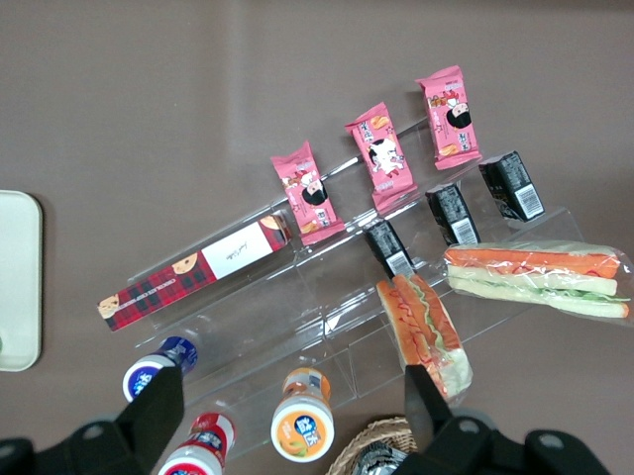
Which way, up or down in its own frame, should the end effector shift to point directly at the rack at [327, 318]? It's down in the gripper's frame.
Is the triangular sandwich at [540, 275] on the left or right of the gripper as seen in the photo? I'm going with right.
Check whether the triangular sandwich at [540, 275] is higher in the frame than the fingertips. Yes.
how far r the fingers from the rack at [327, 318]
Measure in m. It measures 0.405 m.
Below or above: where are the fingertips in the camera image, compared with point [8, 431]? The fingertips appear above point [8, 431] in the camera image.
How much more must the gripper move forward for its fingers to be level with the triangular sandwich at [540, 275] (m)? Roughly 0.179 m ahead of the tips.
